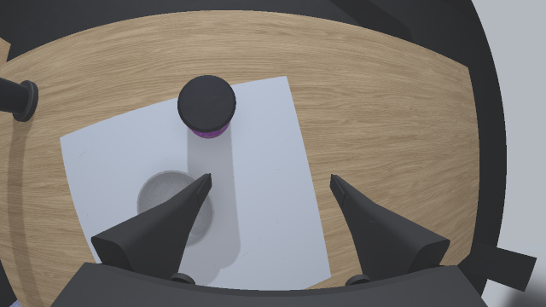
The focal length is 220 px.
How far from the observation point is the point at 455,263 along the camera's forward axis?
59.0cm

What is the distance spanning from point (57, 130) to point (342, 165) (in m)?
0.585

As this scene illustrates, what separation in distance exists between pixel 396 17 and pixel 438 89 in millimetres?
1334

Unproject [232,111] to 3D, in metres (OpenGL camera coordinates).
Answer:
(-0.049, 0.052, -0.259)

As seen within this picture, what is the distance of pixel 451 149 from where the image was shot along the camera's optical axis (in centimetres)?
54.6

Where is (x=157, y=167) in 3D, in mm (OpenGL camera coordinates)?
(-196, -24, -332)

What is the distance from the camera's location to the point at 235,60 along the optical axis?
14.47 inches

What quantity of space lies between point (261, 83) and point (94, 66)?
33.5cm

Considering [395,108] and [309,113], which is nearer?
[309,113]

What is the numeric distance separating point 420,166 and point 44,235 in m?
0.930

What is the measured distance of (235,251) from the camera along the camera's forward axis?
366 millimetres

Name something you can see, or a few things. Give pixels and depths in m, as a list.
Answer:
- can (206, 106): 0.249 m
- bowl (167, 189): 0.332 m

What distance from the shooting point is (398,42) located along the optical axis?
1.583 feet

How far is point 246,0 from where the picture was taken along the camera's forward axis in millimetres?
1032

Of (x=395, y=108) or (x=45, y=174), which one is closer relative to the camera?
(x=45, y=174)

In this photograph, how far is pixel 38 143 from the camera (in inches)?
10.09

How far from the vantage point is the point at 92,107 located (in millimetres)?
296
